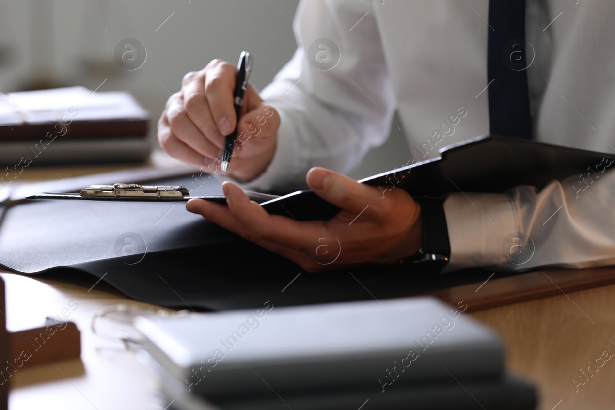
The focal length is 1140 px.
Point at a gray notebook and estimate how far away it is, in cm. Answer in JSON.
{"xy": [318, 349], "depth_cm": 54.5}
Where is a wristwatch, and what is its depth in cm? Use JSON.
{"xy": [432, 236], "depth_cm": 86.6}
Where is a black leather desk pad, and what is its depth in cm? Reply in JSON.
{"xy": [167, 256], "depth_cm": 85.6}
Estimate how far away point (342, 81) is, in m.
1.273
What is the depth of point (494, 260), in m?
0.865
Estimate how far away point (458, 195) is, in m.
0.884
